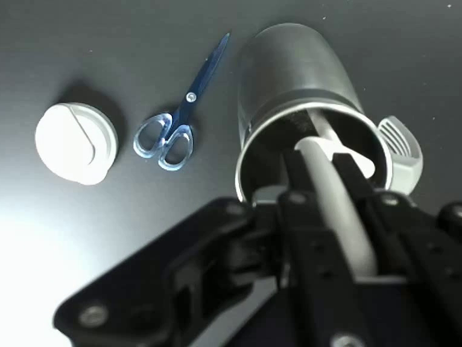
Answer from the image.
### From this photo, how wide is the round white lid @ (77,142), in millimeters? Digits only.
87

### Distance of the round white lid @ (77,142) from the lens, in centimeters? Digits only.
47.3

